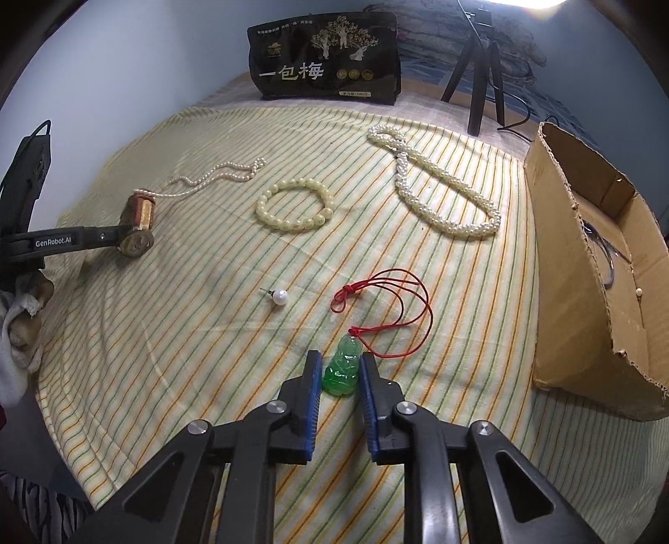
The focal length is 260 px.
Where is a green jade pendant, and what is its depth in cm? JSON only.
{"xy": [340, 380], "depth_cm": 11.8}
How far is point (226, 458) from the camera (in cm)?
6.3
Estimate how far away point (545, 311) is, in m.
0.116
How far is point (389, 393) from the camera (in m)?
0.088
